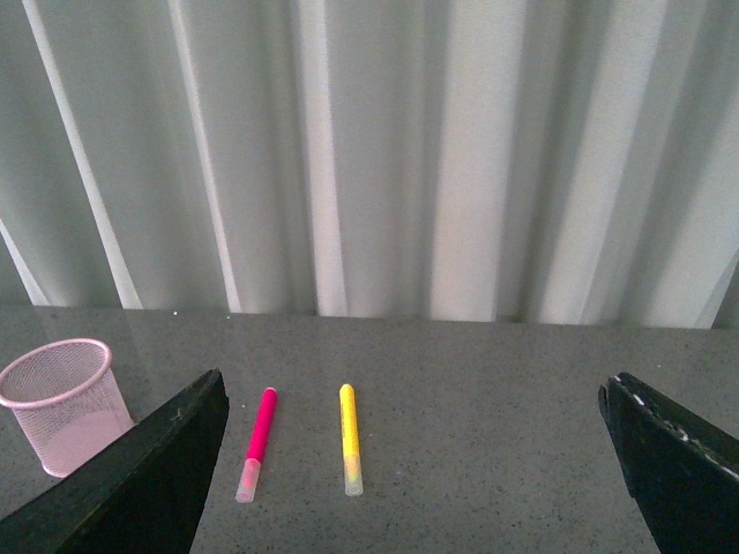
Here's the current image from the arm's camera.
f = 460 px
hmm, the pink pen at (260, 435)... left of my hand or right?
Should be left.
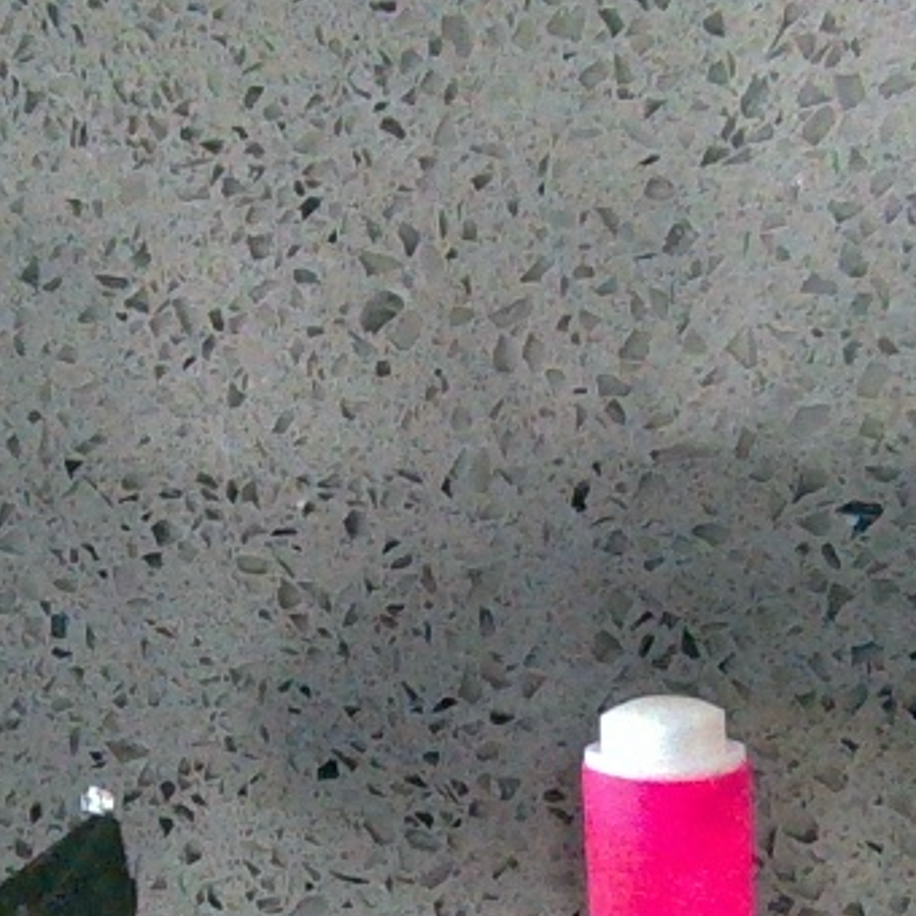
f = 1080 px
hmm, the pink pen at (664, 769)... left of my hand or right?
Should be right.
